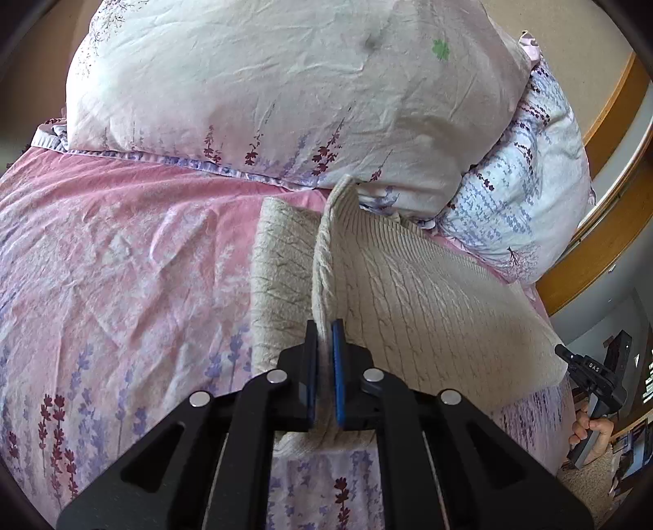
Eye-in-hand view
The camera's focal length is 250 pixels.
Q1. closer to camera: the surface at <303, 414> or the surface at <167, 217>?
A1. the surface at <303, 414>

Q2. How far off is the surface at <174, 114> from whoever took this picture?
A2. 14.2 cm

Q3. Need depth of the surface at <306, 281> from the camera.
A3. 17.0 cm

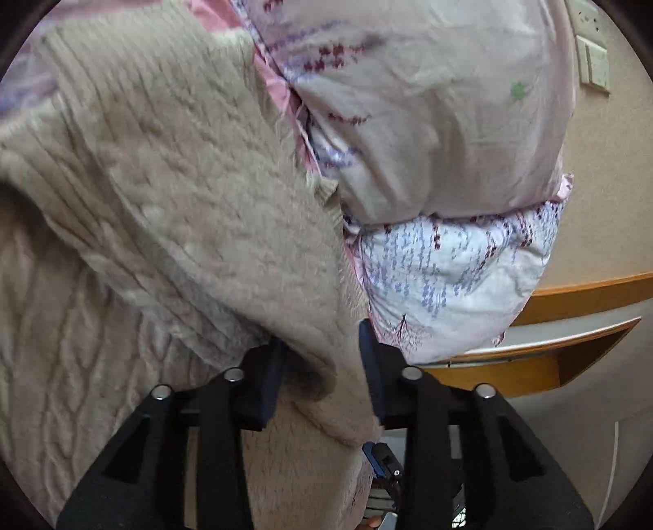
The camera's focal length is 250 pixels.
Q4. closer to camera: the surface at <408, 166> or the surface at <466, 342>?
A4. the surface at <408, 166>

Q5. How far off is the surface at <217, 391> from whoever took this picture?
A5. 6.5 cm

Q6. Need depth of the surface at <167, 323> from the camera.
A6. 7.6 cm

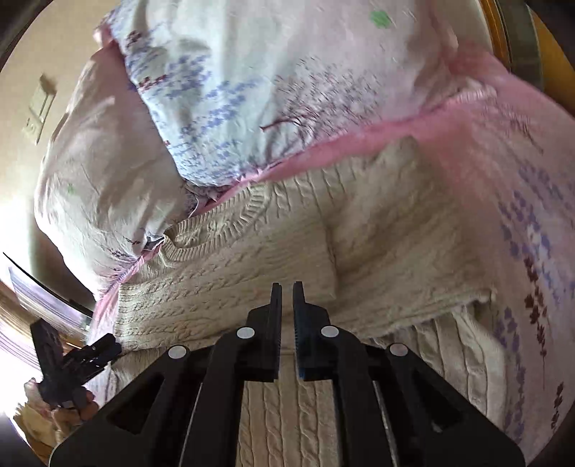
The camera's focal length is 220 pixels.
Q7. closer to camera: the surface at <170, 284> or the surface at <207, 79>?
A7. the surface at <207, 79>

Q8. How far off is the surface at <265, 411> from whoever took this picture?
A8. 12.5 cm

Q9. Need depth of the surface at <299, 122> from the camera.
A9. 21.5 cm

